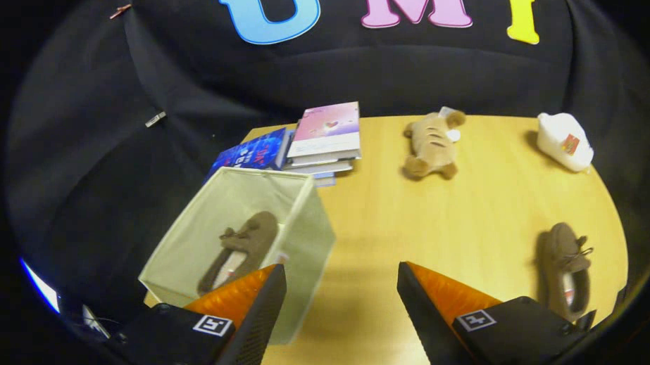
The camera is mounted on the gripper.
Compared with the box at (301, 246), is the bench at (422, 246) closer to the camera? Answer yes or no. no
